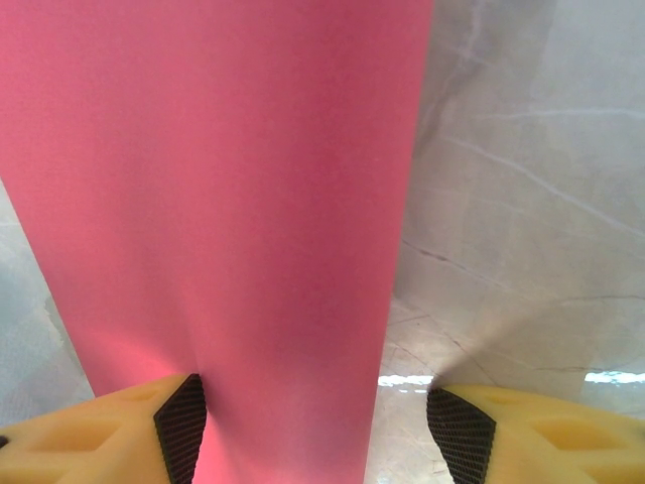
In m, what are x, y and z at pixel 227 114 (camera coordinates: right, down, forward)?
(-0.014, -0.020, 0.062)

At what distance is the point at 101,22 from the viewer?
0.061 meters

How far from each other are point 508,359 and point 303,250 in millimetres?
47

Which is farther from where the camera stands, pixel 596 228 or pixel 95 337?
pixel 95 337

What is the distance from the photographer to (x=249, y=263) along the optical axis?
0.074m

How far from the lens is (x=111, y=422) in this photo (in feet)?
0.229

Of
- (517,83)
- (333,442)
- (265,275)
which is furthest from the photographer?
(333,442)

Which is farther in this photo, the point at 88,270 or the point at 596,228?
the point at 88,270

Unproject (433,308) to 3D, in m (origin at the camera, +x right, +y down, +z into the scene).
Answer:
(0.022, 0.012, 0.076)

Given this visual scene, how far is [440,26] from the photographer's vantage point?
53 millimetres

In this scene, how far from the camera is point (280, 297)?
76 mm

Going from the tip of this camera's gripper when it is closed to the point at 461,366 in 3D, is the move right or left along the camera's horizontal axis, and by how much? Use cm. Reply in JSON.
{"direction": "right", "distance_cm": 2.8}

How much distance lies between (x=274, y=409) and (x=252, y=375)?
0.41 inches

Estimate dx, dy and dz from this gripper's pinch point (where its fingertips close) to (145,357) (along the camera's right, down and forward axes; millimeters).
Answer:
(-46, -6, 8)

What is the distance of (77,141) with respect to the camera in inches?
2.89

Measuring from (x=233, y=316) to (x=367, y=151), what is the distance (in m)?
0.044

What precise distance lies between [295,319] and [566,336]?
5.1 centimetres

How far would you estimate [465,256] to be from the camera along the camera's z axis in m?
0.069

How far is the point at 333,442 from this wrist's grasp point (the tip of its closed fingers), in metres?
0.014

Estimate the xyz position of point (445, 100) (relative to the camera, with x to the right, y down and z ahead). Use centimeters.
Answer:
(1.9, -2.1, 5.7)

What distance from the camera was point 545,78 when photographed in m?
0.053

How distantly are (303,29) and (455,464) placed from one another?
0.091 m

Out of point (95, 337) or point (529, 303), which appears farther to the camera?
point (95, 337)

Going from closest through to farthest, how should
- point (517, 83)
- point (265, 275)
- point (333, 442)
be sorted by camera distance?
point (517, 83)
point (265, 275)
point (333, 442)

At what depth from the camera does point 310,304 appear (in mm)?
75

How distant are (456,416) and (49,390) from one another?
0.124m
